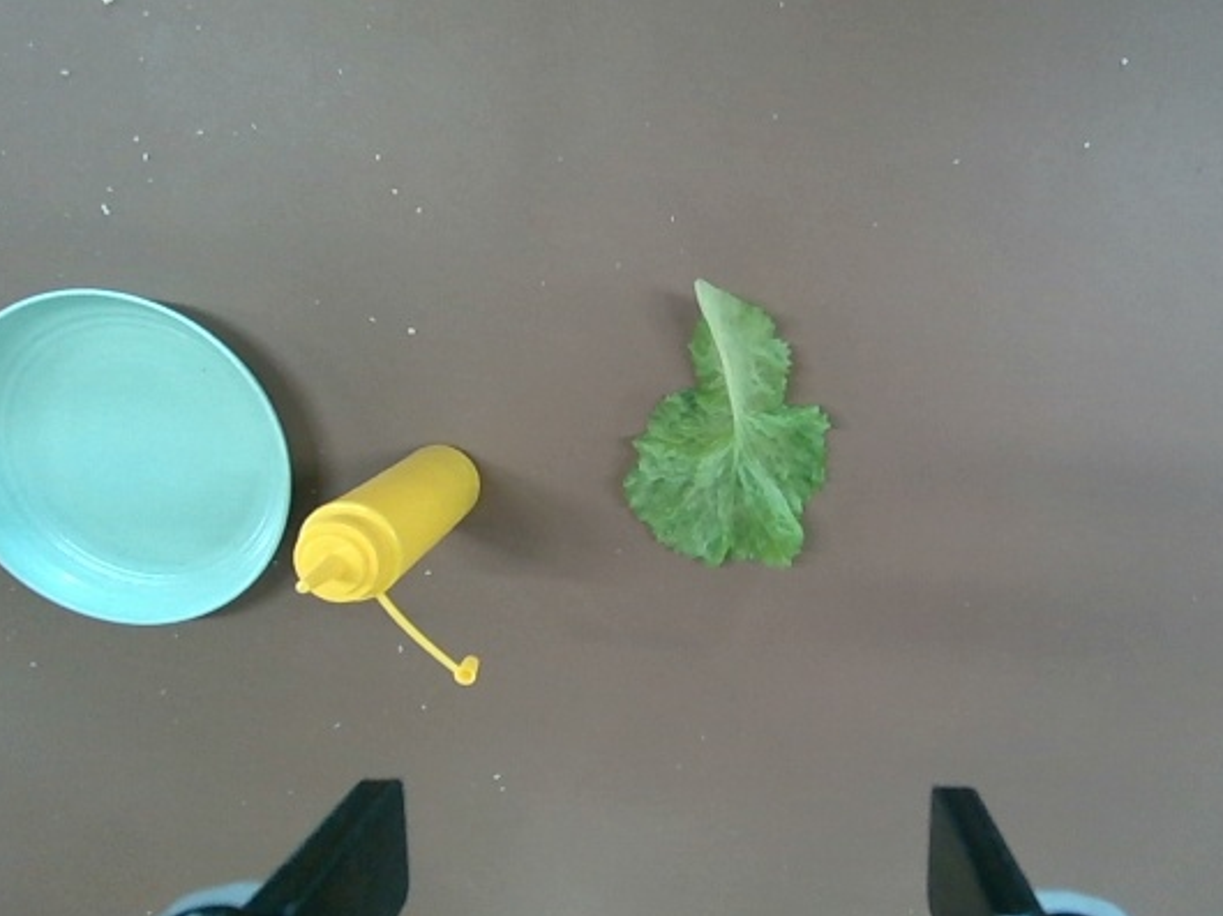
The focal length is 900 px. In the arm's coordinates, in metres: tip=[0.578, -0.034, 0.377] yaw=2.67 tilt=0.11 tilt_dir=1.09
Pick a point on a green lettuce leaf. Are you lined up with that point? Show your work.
Green lettuce leaf: pixel (732, 460)
Going straight down, the gripper lands at: (710, 442)
Error right in the picture ≈ 0.012 m
Error up in the picture ≈ -0.011 m
Picture right, in the arm's axes = (cos(yaw), sin(yaw)) = (cos(2.67), sin(2.67)) = (-0.891, 0.454)
Picture up, in the arm's axes = (-sin(yaw), cos(yaw)) = (-0.454, -0.891)
Move = error right · picture right + error up · picture up = 0.012 · (-0.891, 0.454) + (-0.011) · (-0.454, -0.891) = (-0.006, 0.015) m
Target = tip + move = (0.578, -0.034) + (-0.006, 0.015) = (0.572, -0.019) m
Distance to move = √((-0.006)² + 0.015²) = 0.016 m
Lined up (within 0.02 m)? 0.016 < 0.02, so yes
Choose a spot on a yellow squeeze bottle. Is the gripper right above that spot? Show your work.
Yellow squeeze bottle: pixel (368, 536)
Going straight down, the gripper lands at: (710, 442)
Error right in the picture ≈ -0.151 m
Error up in the picture ≈ -0.017 m
Picture right, in the arm's axes = (cos(yaw), sin(yaw)) = (cos(2.67), sin(2.67)) = (-0.891, 0.454)
Picture up, in the arm's axes = (-sin(yaw), cos(yaw)) = (-0.454, -0.891)
Move = error right · picture right + error up · picture up = -0.151 · (-0.891, 0.454) + (-0.017) · (-0.454, -0.891) = (0.142, -0.053) m
Target = tip + move = (0.578, -0.034) + (0.142, -0.053) = (0.720, -0.087) m
Distance to move = √(0.142² + (-0.053)²) = 0.152 m
Lined up (within 0.02 m)? 0.152 ≥ 0.02, so no
